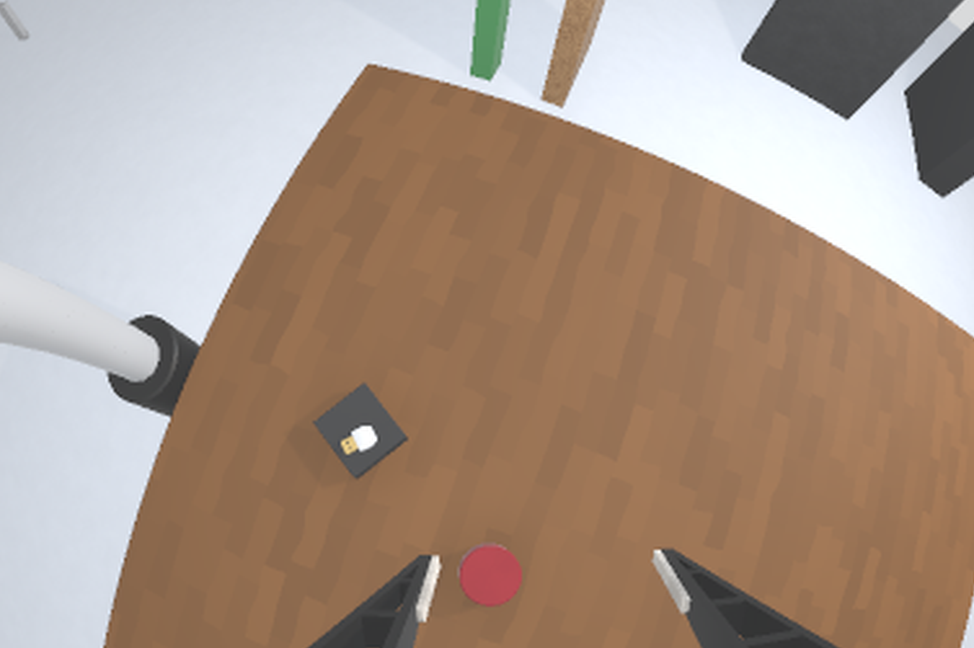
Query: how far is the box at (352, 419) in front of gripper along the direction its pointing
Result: ~0.290 meters
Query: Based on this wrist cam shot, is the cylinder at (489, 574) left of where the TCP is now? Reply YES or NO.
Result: YES
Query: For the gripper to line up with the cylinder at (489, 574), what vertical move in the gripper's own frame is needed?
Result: down 0.139 meters
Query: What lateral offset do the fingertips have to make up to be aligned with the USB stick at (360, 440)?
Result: left 0.137 meters
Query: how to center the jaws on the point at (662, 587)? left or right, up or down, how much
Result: right 0.133 meters / down 0.179 meters
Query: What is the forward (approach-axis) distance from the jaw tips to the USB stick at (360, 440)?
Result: ~0.277 meters
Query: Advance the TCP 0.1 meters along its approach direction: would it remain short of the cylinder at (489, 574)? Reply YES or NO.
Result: YES
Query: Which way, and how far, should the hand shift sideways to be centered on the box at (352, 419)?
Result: left 0.147 meters
